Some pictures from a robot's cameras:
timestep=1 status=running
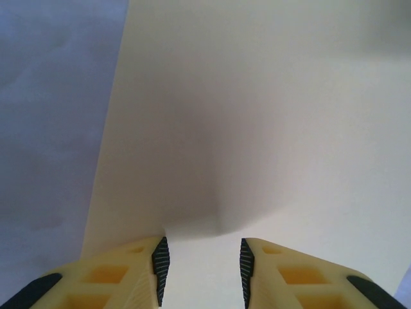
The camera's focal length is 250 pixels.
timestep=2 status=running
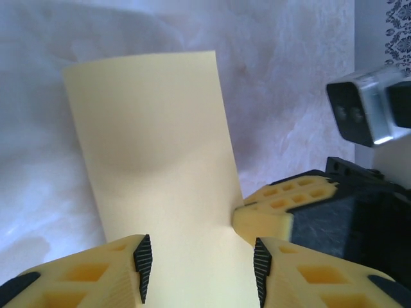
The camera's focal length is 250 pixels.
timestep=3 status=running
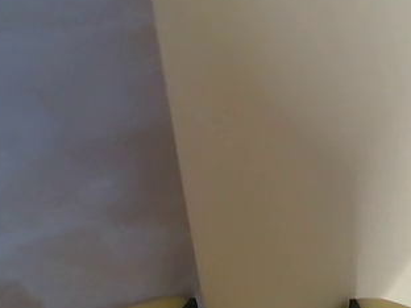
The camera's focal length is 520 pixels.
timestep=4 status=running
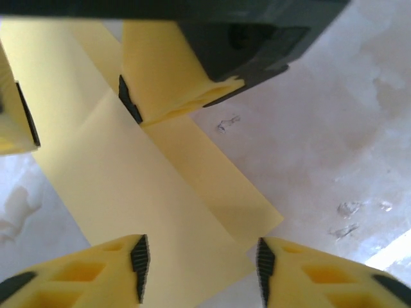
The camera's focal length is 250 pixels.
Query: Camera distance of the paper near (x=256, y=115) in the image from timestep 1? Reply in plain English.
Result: The paper near (x=256, y=115) in the image from timestep 1 lies at roughly 8.9 centimetres from the camera.
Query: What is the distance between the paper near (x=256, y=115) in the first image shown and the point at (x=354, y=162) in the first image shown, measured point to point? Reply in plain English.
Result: The direct distance between the paper near (x=256, y=115) in the first image shown and the point at (x=354, y=162) in the first image shown works out to 5.8 centimetres.
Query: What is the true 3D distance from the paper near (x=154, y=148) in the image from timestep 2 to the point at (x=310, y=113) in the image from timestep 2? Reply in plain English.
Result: The straight-line distance between the paper near (x=154, y=148) in the image from timestep 2 and the point at (x=310, y=113) in the image from timestep 2 is 28.8 centimetres.
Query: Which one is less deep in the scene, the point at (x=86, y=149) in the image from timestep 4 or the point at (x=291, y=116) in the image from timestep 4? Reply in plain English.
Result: Between the point at (x=291, y=116) in the image from timestep 4 and the point at (x=86, y=149) in the image from timestep 4, the nearer to the camera turns out to be the point at (x=291, y=116) in the image from timestep 4.
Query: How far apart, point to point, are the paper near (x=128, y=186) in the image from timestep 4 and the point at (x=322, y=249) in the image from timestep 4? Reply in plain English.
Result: A string stretched from the paper near (x=128, y=186) in the image from timestep 4 to the point at (x=322, y=249) in the image from timestep 4 would measure 10.9 centimetres.
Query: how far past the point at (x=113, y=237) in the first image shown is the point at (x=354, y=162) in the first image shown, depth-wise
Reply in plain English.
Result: Subtracting the depth of the point at (x=113, y=237) in the first image shown from that of the point at (x=354, y=162) in the first image shown gives 2.9 centimetres.
